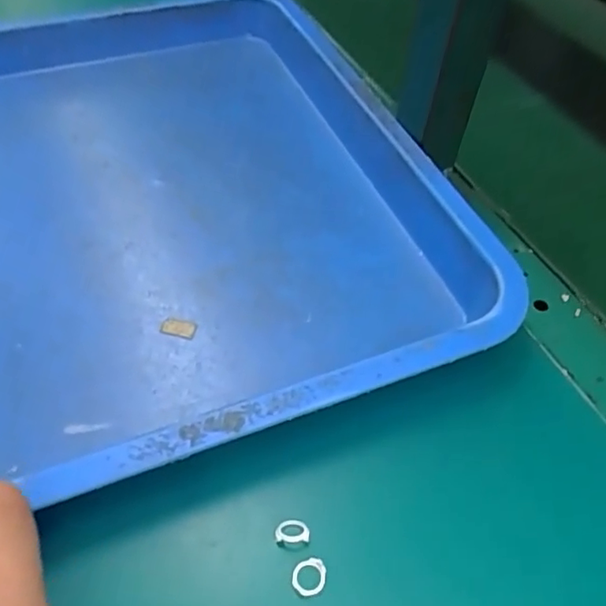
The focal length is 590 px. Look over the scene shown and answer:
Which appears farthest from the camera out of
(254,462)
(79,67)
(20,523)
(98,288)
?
(79,67)

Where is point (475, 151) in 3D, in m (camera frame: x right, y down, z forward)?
(0.129, -0.113, 0.441)

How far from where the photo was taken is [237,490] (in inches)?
12.12

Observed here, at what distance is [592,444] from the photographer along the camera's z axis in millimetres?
321

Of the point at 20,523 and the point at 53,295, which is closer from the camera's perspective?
the point at 20,523

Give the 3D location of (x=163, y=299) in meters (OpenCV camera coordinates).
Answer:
(-0.084, -0.002, 0.357)

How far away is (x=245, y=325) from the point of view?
351 mm

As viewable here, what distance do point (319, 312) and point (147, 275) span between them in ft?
0.362

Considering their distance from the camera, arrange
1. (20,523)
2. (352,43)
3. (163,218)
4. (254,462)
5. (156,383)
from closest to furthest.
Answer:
(20,523) < (254,462) < (156,383) < (163,218) < (352,43)

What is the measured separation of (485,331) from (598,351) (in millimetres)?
92

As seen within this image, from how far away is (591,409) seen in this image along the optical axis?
1.082ft

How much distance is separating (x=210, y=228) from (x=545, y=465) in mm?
251

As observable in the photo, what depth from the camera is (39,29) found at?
0.518 meters

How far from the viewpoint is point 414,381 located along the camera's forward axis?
30.2cm

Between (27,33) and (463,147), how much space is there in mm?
390

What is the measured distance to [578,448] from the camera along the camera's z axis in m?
0.321

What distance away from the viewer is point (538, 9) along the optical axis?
2.787 ft

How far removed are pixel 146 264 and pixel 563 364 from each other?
0.262 meters

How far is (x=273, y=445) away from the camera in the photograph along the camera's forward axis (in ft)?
0.953

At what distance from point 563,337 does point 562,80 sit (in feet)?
1.372

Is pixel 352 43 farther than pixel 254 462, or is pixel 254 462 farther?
pixel 352 43

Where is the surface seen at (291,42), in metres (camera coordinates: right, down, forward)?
(-0.011, -0.241, 0.545)

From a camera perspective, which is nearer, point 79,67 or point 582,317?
point 582,317
